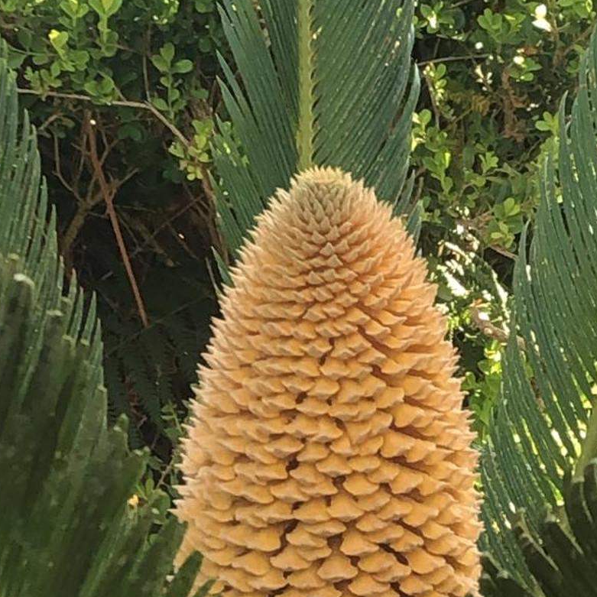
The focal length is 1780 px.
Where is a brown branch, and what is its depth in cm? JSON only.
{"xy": [113, 214], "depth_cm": 185.9}
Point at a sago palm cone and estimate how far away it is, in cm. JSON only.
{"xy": [335, 500], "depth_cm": 113.5}
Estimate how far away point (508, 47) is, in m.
1.804
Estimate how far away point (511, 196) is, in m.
1.834
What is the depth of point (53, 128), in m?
1.822
